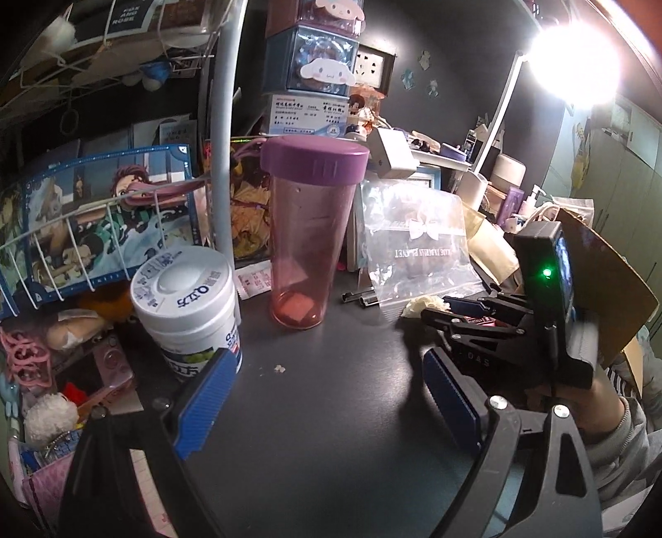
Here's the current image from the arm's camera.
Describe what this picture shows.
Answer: A gripper's two jaws reach over a dark, cluttered desk with a pink cup with a purple lid, a white tub, a clear plastic bag and a bright lamp, while a person's hand holds another black device on the right.
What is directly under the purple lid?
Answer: A translucent pink cup is under the purple lid.
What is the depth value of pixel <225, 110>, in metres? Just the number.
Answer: 0.12
